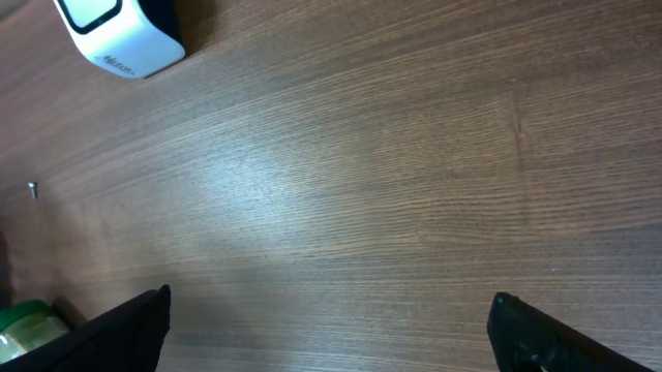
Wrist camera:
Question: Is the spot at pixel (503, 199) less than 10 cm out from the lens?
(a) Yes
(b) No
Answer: b

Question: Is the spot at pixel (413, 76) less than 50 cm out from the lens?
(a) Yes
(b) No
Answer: a

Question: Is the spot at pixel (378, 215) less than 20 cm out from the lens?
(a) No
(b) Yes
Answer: a

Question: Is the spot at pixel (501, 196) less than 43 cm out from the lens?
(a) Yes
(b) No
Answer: a

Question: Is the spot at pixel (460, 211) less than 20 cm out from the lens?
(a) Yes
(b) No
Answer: b

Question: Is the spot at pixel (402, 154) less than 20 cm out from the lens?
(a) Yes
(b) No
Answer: b

